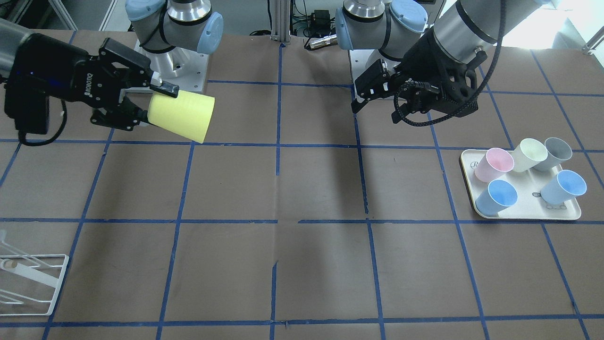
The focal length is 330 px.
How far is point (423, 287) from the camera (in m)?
0.788
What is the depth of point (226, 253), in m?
0.804
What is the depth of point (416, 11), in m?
0.935
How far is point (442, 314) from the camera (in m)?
0.756
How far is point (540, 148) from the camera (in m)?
0.915
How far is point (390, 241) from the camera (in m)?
0.840
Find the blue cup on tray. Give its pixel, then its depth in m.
(563, 187), 0.880 m
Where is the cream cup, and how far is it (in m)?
(530, 152), 0.939 m
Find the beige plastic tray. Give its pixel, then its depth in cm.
(497, 189), 87.3 cm
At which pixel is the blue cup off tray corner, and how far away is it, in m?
(499, 195), 0.875 m
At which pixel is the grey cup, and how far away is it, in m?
(558, 152), 0.934 m
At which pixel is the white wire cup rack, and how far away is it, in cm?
(24, 271), 64.7 cm
